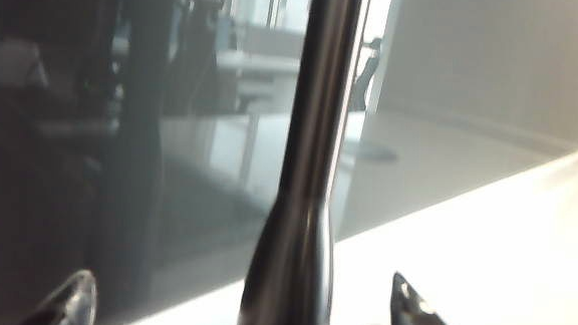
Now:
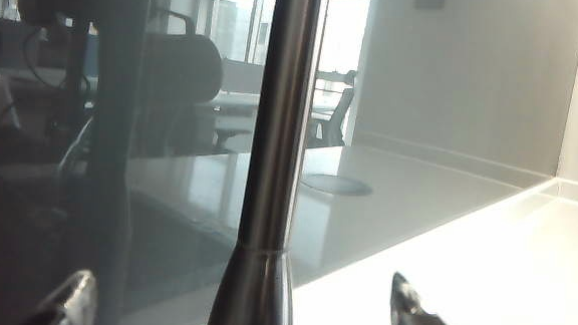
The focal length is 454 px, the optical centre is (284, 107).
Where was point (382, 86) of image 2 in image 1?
[410, 51]
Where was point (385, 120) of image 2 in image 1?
[413, 86]
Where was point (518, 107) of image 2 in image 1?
[552, 75]
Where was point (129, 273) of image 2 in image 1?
[159, 229]
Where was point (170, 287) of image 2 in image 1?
[197, 243]
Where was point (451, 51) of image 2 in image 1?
[483, 15]
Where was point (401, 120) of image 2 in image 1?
[429, 86]
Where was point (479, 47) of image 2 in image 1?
[513, 11]
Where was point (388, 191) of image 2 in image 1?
[414, 157]
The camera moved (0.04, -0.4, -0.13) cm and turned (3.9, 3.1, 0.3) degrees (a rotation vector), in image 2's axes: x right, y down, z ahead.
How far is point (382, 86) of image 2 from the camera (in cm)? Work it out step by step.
In image 1: (410, 51)
Lens distortion: small
Corrected for the turn = (410, 51) rotated by (-3.9, -3.1, -0.3) degrees = (383, 82)
Parallax in y = 82 − 86 = -4 px, too small to triangulate
Estimated depth ≈ 44.1 cm
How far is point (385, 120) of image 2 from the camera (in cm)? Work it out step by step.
In image 1: (413, 86)
Lens distortion: small
Corrected for the turn = (413, 86) rotated by (-3.9, -3.1, -0.3) degrees = (387, 116)
Parallax in y = 116 − 120 = -4 px, too small to triangulate
Estimated depth ≈ 45.6 cm
